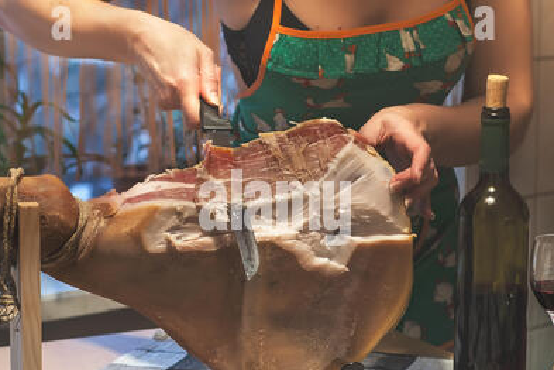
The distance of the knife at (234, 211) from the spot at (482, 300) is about one foot.
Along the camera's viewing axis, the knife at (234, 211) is five feet out.
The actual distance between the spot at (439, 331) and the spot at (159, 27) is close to two feet.
